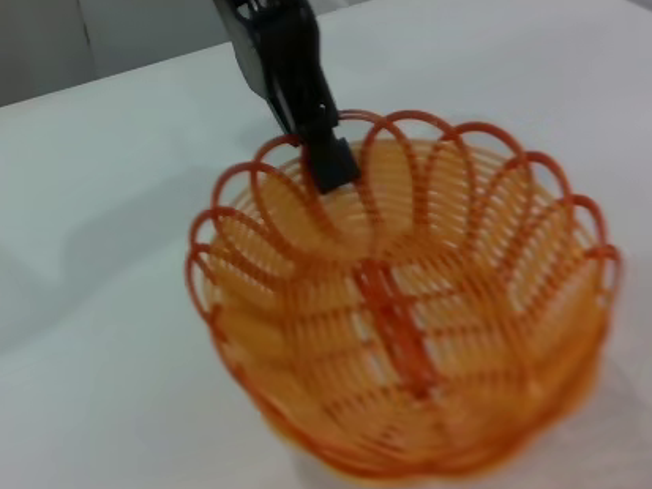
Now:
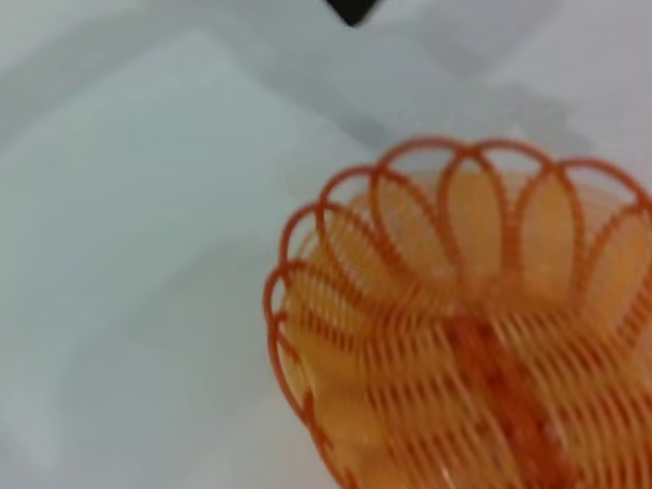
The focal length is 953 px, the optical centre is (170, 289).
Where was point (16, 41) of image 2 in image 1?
[51, 201]
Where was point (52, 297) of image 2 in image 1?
[67, 454]
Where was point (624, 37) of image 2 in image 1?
[626, 243]
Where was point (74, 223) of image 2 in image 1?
[93, 381]
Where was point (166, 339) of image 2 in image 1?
out of view
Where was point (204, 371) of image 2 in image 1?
out of view
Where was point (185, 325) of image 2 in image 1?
out of view
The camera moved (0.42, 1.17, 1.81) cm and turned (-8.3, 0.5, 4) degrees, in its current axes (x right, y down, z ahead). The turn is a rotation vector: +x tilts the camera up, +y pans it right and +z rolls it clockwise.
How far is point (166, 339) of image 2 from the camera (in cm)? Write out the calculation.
Same point in image 1: out of view, so can't triangulate
Depth by eye ≈ 39.2 cm
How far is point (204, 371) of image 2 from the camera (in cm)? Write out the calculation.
Same point in image 1: out of view, so can't triangulate
Depth by eye ≈ 37.6 cm
